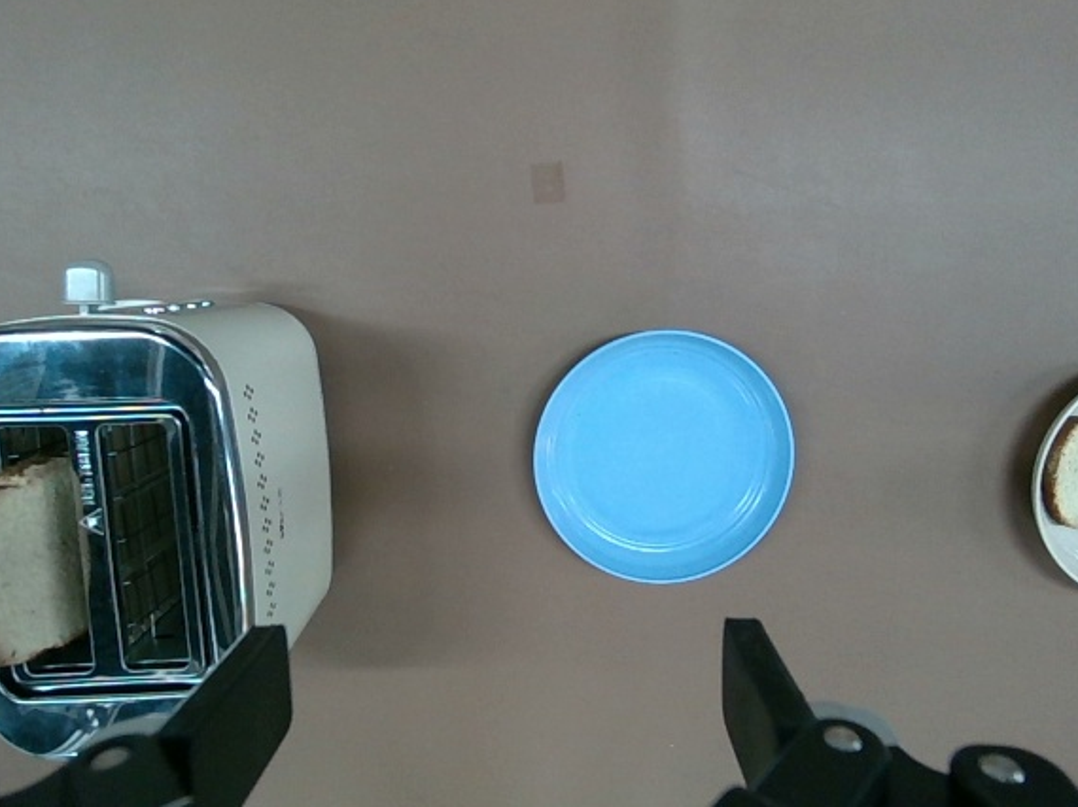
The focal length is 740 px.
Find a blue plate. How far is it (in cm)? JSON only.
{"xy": [662, 437], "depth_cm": 57.0}
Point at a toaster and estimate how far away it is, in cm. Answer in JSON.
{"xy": [184, 411], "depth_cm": 38.0}
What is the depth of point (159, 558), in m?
0.42
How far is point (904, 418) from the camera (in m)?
0.58
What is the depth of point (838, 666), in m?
0.61
